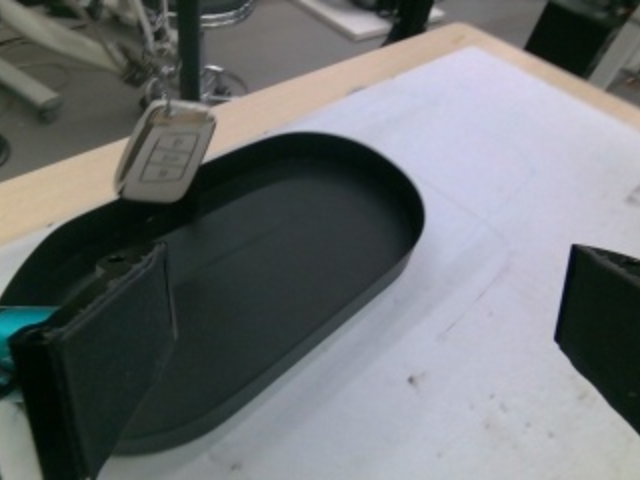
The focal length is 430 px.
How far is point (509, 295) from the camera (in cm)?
32.7
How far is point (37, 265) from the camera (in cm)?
25.3
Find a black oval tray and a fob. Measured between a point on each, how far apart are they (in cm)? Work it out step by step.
Black oval tray: at (291, 233), depth ~ 33.0 cm
Fob: at (177, 125), depth ~ 22.2 cm
Offset in the image plane ~ 7.5 cm
Depth offset = 33.0 - 22.2 = 10.8 cm
Distance = sqrt(offset in the image plane**2 + depth offset**2) = sqrt(7.5**2 + 10.8**2) = 13.1 cm
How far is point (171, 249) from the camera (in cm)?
30.2
